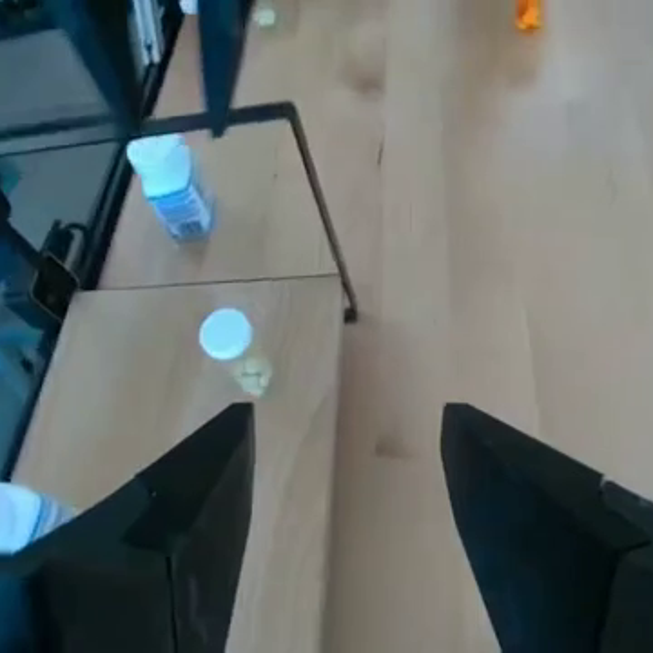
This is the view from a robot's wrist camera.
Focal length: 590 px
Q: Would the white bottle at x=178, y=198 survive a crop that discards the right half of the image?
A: Yes
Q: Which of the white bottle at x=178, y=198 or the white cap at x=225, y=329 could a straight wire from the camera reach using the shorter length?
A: The white cap
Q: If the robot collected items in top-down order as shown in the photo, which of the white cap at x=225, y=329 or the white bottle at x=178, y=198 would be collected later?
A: The white cap
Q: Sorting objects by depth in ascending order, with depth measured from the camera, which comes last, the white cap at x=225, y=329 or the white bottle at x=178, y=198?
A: The white bottle
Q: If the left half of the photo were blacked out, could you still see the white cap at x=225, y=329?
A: No
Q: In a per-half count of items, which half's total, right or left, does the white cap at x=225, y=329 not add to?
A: Right
